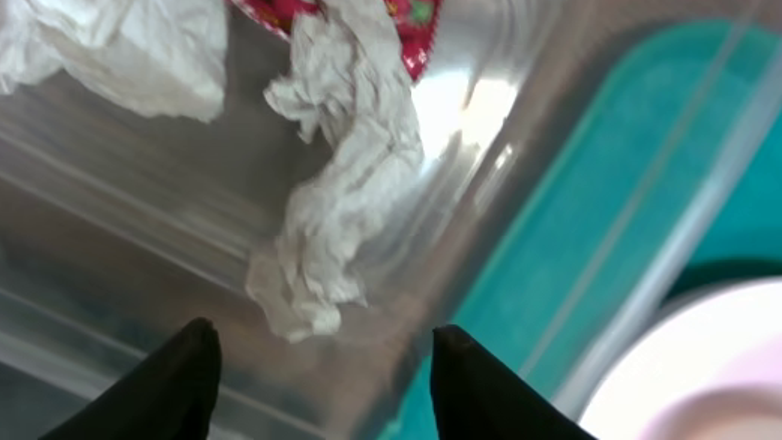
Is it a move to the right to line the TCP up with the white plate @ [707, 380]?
Yes
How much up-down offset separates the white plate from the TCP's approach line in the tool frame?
11.9 cm down
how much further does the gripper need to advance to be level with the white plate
9.3 cm
